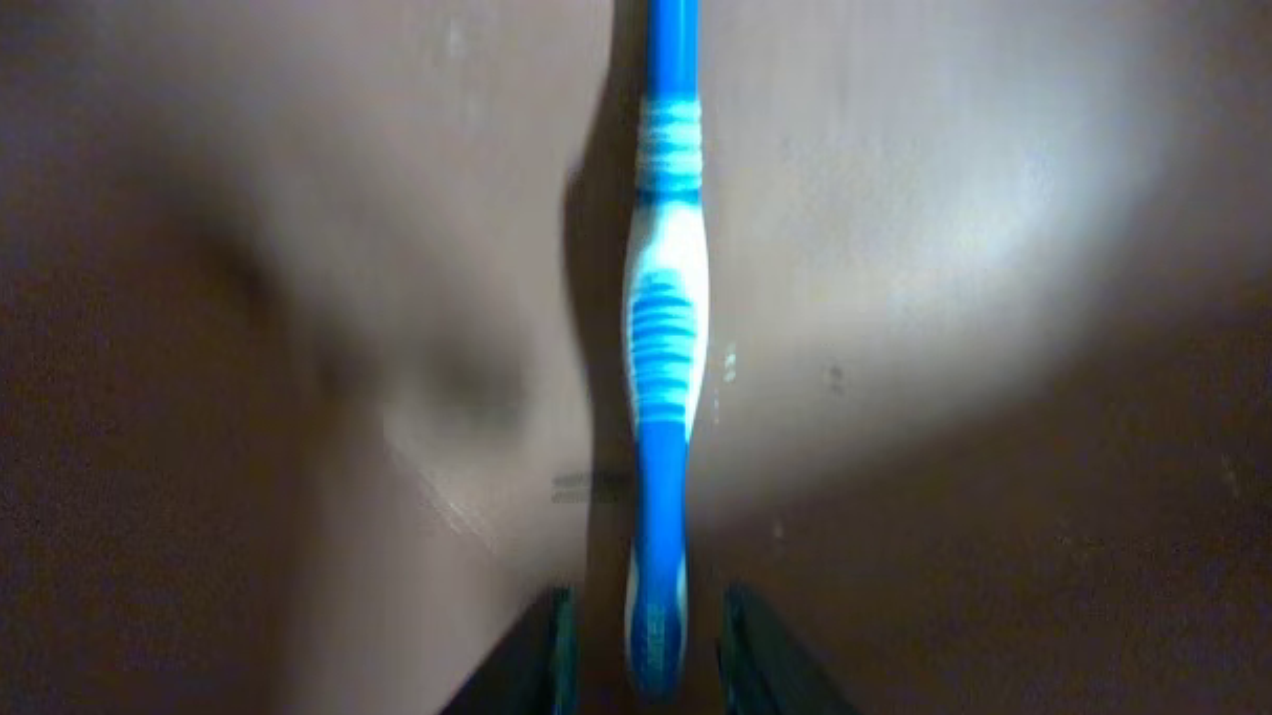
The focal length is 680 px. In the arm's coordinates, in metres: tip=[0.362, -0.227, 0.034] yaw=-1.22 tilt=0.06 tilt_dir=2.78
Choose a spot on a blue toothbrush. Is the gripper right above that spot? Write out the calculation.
Blue toothbrush: pixel (667, 240)
Where the gripper would land: (653, 510)
Gap right in the image ≈ 0.001 m
Gap up in the image ≈ 0.046 m
Image right, in the arm's axes = (cos(yaw), sin(yaw)) = (cos(-1.22), sin(-1.22)) = (0.344, -0.939)
Image up, in the arm's axes = (-sin(yaw), cos(yaw)) = (0.939, 0.344)
Move = gap right × image right + gap up × image up = 0.001 × (0.344, -0.939) + 0.046 × (0.939, 0.344) = (0.044, 0.015) m
Target = tip + move = (0.362, -0.227) + (0.044, 0.015) = (0.406, -0.212) m
Distance to move = √(0.044² + 0.015²) = 0.046 m
Lined up (within 0.02 m)? 0.046 ≥ 0.02, so no
